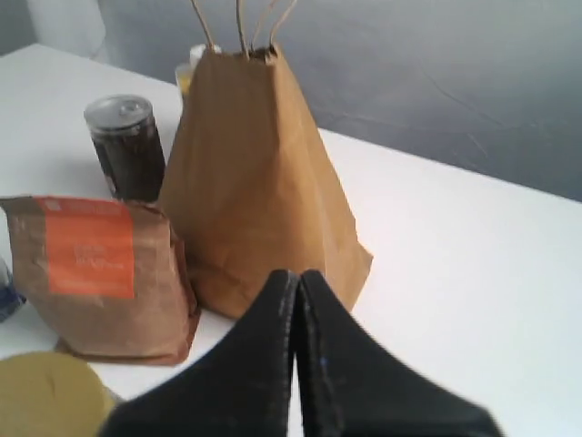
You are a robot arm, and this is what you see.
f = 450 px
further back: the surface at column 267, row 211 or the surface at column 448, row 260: the surface at column 448, row 260
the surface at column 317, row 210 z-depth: 36cm
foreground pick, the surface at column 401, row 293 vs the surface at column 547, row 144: the surface at column 401, row 293
